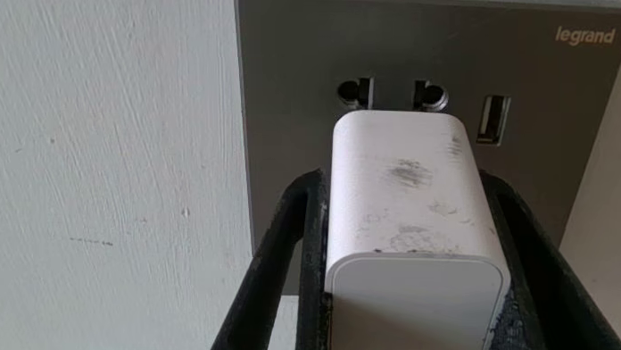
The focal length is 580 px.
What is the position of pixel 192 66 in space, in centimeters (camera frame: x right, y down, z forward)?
(-2.7, -2.5, 14.0)

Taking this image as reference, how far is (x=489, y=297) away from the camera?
0.298ft

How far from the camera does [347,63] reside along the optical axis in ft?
0.416

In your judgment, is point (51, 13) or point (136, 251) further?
point (136, 251)

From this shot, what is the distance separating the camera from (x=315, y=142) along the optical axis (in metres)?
0.138

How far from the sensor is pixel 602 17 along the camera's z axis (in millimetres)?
118

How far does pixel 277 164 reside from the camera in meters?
0.142

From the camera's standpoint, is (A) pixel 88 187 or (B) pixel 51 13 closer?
(B) pixel 51 13

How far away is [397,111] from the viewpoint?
121 millimetres

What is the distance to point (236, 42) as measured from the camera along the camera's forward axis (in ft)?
0.446

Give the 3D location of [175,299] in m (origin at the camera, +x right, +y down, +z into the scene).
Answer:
(-0.042, 0.039, 0.183)

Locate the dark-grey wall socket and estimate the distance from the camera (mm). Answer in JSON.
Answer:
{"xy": [302, 63], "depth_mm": 128}

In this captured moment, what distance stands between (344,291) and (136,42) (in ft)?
0.268

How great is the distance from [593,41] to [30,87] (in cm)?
13.1

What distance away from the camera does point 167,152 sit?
154 millimetres

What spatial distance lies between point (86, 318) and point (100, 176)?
5.9 cm

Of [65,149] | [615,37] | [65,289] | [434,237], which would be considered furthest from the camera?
[65,289]

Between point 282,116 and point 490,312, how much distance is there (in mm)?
66
